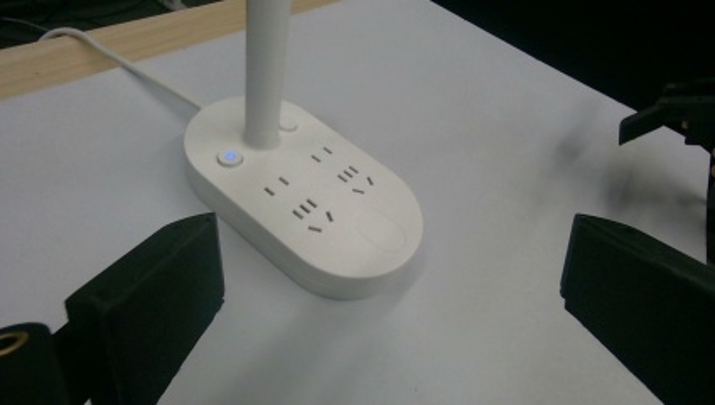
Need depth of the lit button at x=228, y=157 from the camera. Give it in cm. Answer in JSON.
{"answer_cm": 23.4}

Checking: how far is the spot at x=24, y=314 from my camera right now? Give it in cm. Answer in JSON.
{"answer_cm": 18.4}

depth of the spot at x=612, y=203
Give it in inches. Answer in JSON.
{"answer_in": 14.2}

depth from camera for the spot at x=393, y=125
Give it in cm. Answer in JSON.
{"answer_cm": 35.2}

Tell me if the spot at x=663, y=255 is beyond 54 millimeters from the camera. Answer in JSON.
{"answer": true}

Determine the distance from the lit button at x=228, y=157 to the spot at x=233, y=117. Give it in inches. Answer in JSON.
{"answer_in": 1.6}

